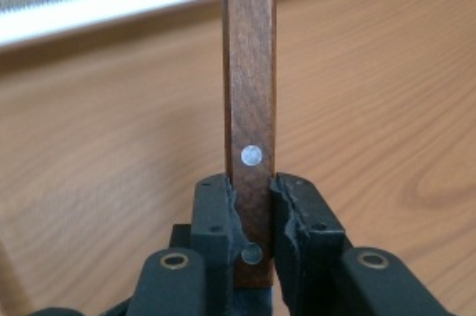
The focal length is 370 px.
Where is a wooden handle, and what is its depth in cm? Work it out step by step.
Location: (247, 79)
Opposite edges: (227, 143), (274, 143)
Apparent size = 274 − 227 = 47 px
Actual size ≈ 1.2 cm
Distance from the camera = focal length × actual size / apparent size = 370 × 1.2 / 47 = 9.4 cm
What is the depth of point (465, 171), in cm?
19.3
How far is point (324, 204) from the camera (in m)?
0.084
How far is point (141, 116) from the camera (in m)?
0.145
